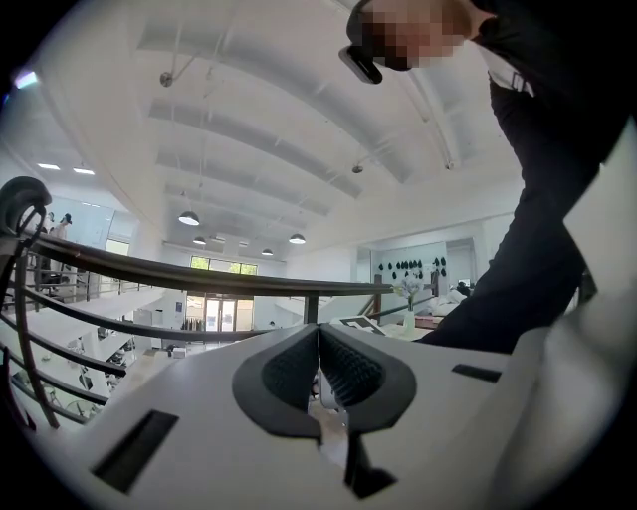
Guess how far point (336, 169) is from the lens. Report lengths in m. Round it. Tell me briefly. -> Point (336, 169) sits 3.51 m from the camera.
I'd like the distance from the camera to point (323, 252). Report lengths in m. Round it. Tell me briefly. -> In this image, the depth of point (323, 252) is roughly 5.64 m.
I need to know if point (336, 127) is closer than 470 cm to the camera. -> yes
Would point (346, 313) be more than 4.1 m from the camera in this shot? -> no
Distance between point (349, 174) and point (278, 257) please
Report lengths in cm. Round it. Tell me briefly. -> Straight-line distance, point (349, 174) to point (278, 257): 520 cm.
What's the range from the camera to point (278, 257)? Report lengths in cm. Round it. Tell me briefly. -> From where the picture was taken, point (278, 257) is about 735 cm away.
